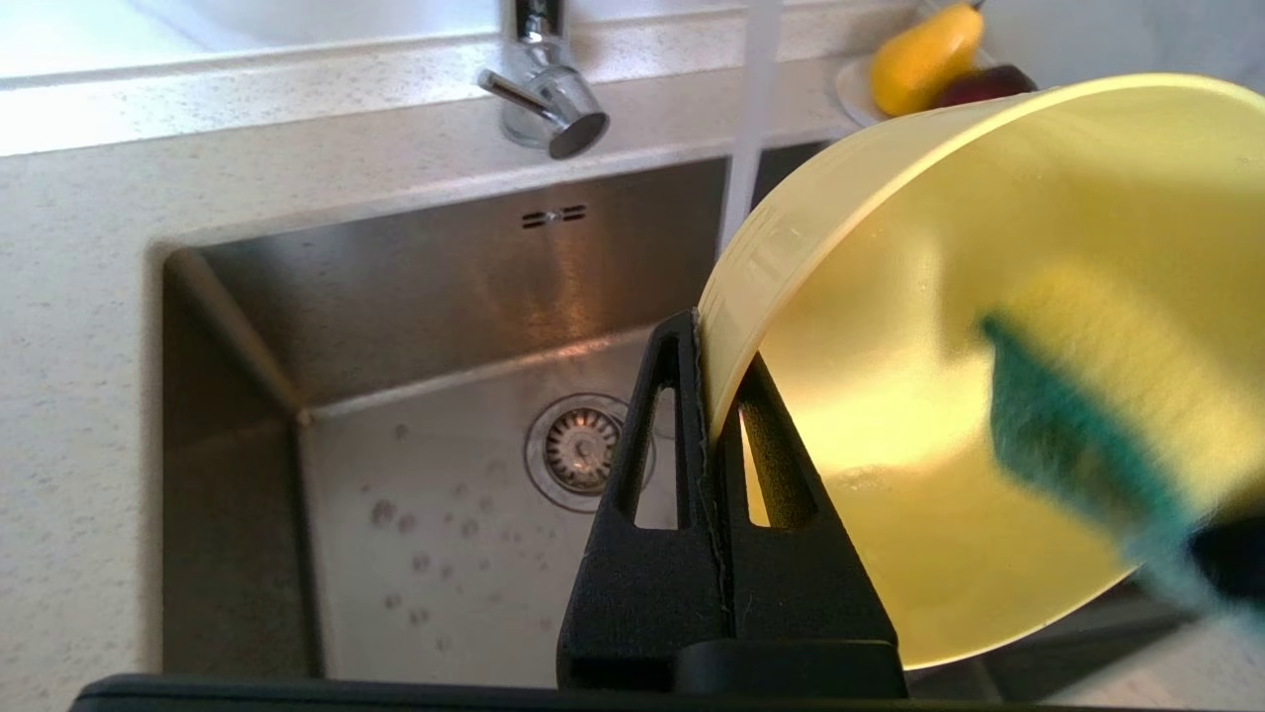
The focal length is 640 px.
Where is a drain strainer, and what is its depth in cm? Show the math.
Pixel: (573, 436)
Opposite edges: (554, 501), (585, 394)
Span in the image = sqrt((585 - 554)^2 + (501 - 394)^2) = 111 px
True span ≈ 9.9 cm
Depth = focal length * true span / span in the image = 640 * 9.9 / 111 = 57.1 cm
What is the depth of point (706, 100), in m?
0.506
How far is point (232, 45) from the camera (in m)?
0.398
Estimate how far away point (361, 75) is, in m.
0.432
